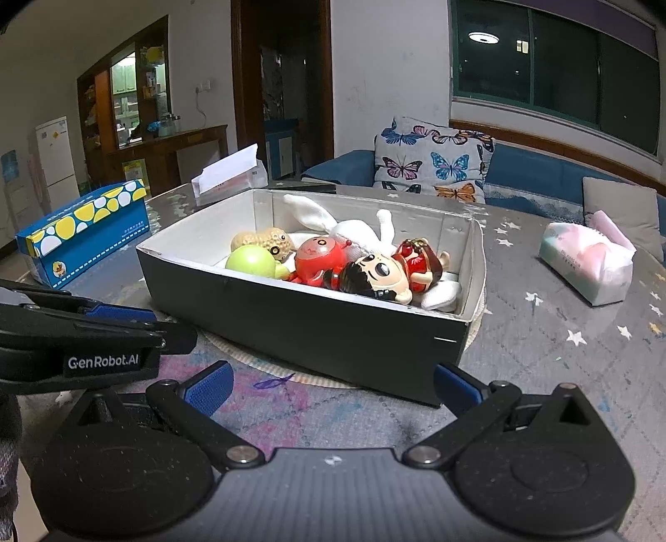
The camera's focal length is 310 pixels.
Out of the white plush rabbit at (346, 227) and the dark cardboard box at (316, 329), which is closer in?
The dark cardboard box.
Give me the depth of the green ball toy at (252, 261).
~264 millimetres.
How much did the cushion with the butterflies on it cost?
I can't tell the cushion's price from a photo.
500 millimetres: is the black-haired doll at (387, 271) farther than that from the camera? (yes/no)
No.
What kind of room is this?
It looks like a living room.
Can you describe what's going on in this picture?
A black two-fingered gripper faces an open box of assorted toys on a table, with tissue packs nearby and a blue sofa behind.
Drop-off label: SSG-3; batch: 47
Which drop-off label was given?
The drop-off label given is SSG-3.
